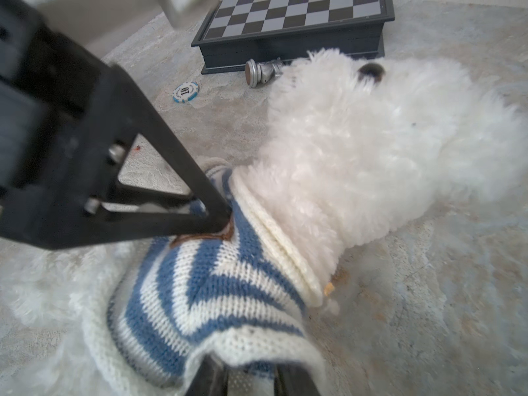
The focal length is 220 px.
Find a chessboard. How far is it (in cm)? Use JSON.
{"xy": [261, 30], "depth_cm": 28.9}
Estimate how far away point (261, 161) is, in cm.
13.1
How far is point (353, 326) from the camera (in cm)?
15.4
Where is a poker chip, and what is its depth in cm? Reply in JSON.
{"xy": [186, 91], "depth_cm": 32.4}
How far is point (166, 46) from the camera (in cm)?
41.2
